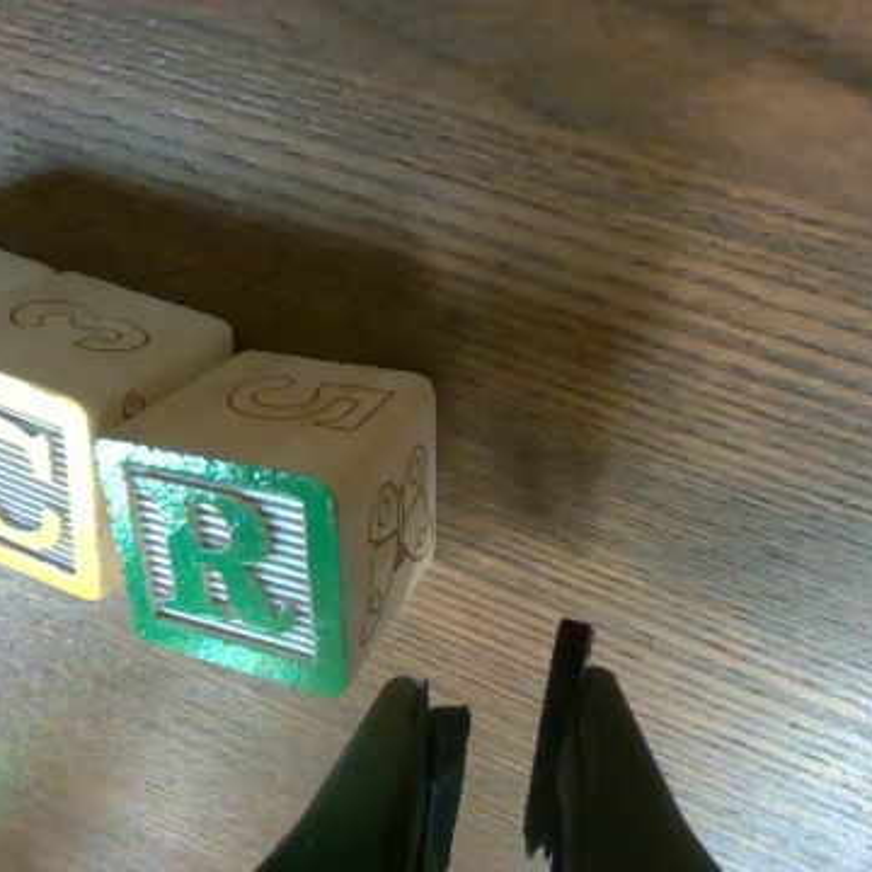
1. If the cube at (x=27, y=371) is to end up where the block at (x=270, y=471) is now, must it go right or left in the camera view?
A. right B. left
A.
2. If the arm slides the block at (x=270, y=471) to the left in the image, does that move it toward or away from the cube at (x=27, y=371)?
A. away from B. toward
B.
